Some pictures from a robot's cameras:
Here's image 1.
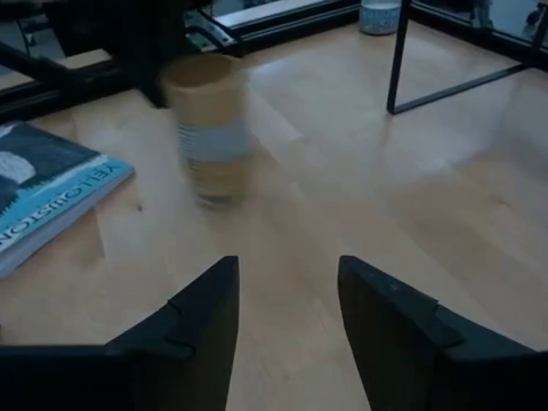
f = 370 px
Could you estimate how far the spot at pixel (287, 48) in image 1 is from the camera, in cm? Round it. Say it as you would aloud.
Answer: fifty-five centimetres
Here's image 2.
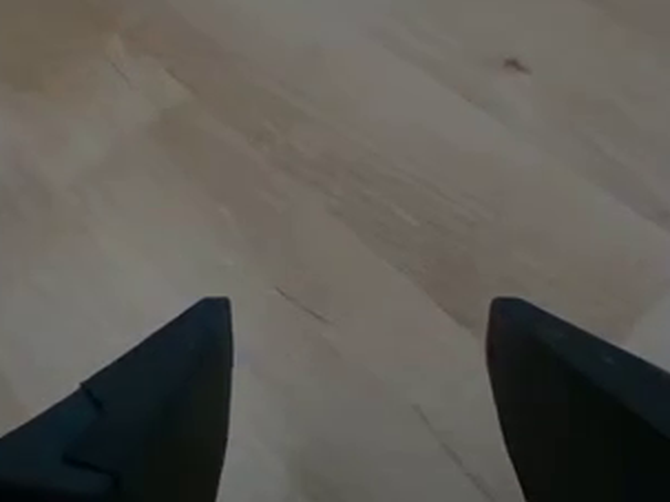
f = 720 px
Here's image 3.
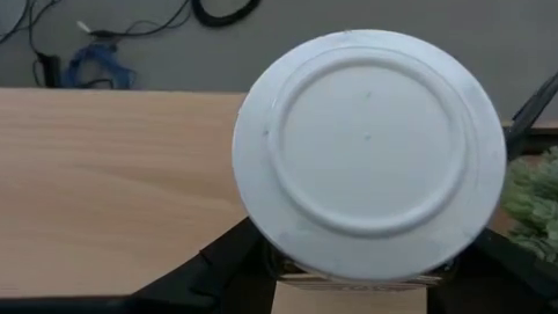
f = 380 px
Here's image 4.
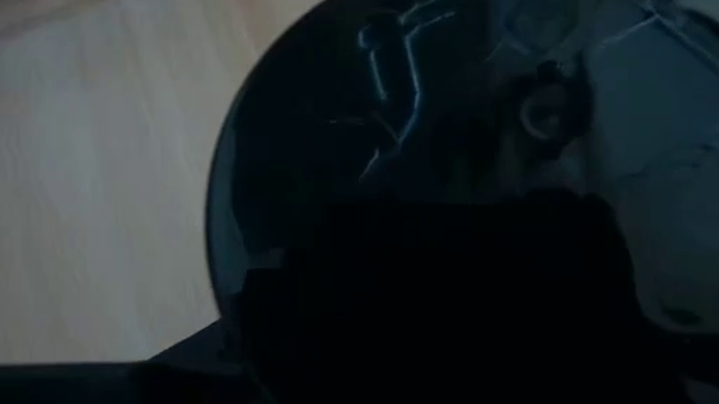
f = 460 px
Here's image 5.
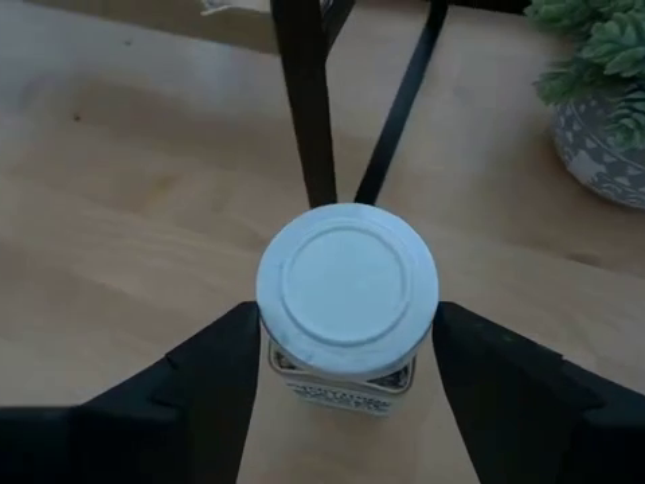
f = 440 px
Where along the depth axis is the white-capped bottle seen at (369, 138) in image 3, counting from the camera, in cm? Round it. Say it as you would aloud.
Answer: six centimetres
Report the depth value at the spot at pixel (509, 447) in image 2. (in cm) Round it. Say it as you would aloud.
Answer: ten centimetres
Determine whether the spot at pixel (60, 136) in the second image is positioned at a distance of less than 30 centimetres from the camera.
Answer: yes
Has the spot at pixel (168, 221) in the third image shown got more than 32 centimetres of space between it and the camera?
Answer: no
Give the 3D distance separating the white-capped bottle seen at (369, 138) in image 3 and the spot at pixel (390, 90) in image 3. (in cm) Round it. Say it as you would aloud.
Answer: one centimetre
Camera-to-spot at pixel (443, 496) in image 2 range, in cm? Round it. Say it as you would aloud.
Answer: thirteen centimetres
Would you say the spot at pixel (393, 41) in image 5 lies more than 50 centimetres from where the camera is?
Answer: no
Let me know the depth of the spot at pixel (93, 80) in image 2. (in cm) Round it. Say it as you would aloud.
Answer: nineteen centimetres
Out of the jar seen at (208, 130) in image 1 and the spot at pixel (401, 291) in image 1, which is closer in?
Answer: the spot at pixel (401, 291) in image 1
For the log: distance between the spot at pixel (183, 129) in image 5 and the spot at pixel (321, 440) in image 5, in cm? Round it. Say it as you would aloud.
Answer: twenty centimetres
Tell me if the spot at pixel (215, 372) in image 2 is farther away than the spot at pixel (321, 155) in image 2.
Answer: no
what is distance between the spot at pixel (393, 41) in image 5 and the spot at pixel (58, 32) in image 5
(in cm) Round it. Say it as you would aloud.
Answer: twenty-five centimetres
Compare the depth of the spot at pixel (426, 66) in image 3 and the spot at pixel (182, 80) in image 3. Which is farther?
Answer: the spot at pixel (182, 80) in image 3
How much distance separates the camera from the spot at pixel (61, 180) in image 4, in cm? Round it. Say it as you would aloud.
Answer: seventeen centimetres
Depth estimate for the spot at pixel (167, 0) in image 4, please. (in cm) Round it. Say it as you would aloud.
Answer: nineteen centimetres
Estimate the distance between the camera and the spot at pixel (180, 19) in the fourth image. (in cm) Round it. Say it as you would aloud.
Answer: nineteen centimetres
